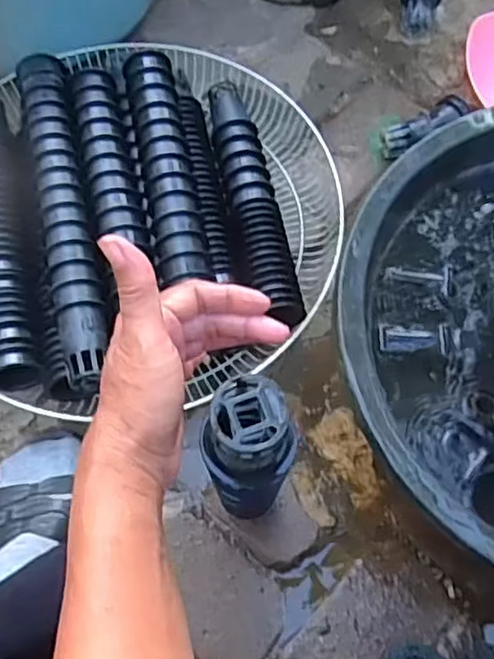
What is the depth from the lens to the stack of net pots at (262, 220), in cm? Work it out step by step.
Edge pixels: (220, 82), (284, 323)
True span across the line of sight ≈ 25.9 cm
Span in pixels = sqrt((284 - 220)^2 + (323 - 82)^2) = 249 px
Focal length ≈ 660 px
Distance from the camera = focal length * true span / span in pixels = 660 * 25.9 / 249 = 68.7 cm
